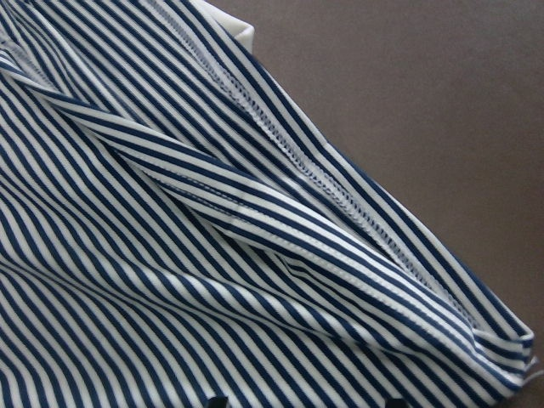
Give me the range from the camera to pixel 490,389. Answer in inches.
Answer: 6.0 in.
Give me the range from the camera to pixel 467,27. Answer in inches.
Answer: 7.6 in.
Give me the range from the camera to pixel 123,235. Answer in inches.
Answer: 7.4 in.
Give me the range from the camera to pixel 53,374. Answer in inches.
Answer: 7.1 in.
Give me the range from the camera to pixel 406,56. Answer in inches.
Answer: 7.6 in.
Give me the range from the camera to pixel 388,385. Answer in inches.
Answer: 6.2 in.
